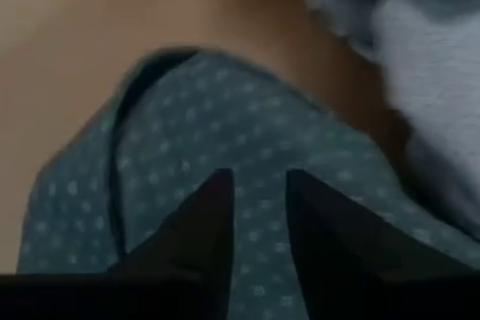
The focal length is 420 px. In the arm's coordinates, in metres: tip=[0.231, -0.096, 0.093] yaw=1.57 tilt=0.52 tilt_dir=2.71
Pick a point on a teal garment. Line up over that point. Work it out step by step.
Teal garment: pixel (201, 115)
Where the gripper would land: (199, 181)
Error right in the image ≈ -0.009 m
Error up in the image ≈ 0.025 m
Image right, in the arm's axes = (cos(yaw), sin(yaw)) = (cos(1.57), sin(1.57)) = (0.001, 1.000)
Image up, in the arm's axes = (-sin(yaw), cos(yaw)) = (-1.000, 0.001)
Move = error right · image right + error up · image up = -0.009 · (0.001, 1.000) + 0.025 · (-1.000, 0.001) = (-0.025, -0.009) m
Target = tip + move = (0.231, -0.096) + (-0.025, -0.009) = (0.206, -0.105) m
Length of the move = √((-0.025)² + (-0.009)²) = 0.027 m
Lined up before the move (within 0.02 m)? 0.027 ≥ 0.02, so no
